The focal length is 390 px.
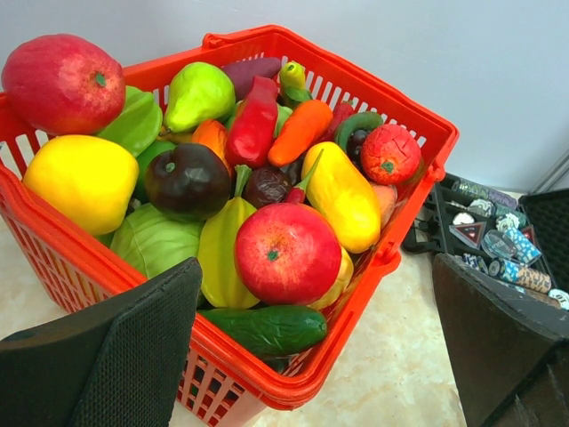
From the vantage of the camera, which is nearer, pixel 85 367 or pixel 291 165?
pixel 85 367

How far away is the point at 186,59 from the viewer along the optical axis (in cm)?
44.4

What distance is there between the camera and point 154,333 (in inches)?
4.22

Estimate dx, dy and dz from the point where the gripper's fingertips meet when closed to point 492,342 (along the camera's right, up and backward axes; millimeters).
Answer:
(39, -14, 55)

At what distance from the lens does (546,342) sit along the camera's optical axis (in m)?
0.070

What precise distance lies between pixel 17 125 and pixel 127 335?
0.305 meters

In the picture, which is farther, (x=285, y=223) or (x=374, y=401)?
(x=374, y=401)

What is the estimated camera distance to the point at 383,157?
0.385 meters

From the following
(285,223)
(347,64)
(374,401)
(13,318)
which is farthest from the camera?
(347,64)

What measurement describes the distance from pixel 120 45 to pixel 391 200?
47.4cm

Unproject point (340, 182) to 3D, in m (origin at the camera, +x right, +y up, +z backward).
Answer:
(0.053, 0.028, -0.353)

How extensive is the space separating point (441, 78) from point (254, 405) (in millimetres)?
665

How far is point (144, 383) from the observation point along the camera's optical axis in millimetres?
101

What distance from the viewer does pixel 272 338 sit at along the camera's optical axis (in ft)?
0.789

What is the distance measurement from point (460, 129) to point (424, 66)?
194mm

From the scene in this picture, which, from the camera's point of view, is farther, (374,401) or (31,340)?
(374,401)

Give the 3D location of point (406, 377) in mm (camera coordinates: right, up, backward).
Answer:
(164, -219, -498)

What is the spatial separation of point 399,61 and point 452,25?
0.104 meters

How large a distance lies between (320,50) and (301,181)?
0.901 feet

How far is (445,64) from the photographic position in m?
0.681

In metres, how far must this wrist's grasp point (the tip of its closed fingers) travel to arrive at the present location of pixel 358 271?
0.205

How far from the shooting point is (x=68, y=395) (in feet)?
0.235

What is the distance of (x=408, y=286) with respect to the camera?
61.1cm

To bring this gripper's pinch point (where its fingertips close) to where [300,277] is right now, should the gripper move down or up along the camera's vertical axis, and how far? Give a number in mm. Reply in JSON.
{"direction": "down", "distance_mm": 22}

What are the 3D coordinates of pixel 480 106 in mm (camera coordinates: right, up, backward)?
(407, 223, -760)

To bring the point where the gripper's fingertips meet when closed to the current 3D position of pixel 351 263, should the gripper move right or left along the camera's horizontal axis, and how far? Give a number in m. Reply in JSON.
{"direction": "right", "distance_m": 0.045}

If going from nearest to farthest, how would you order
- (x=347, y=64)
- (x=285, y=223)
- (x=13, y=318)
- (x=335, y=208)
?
1. (x=285, y=223)
2. (x=335, y=208)
3. (x=13, y=318)
4. (x=347, y=64)
